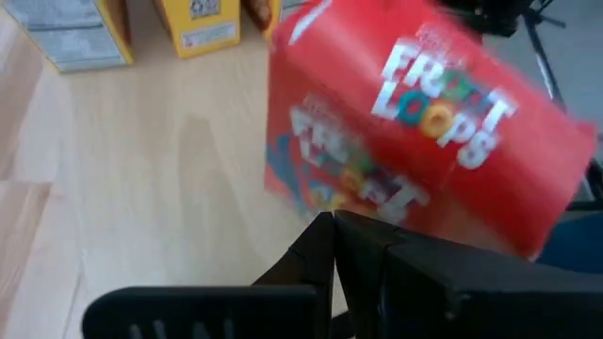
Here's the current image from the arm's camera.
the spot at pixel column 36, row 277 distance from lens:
0.285 metres
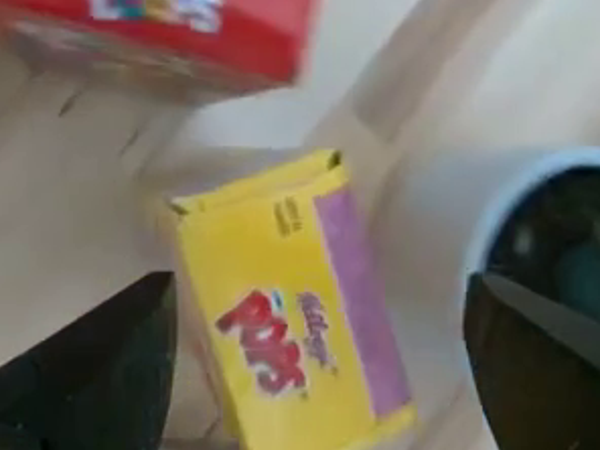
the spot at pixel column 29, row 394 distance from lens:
0.064 metres
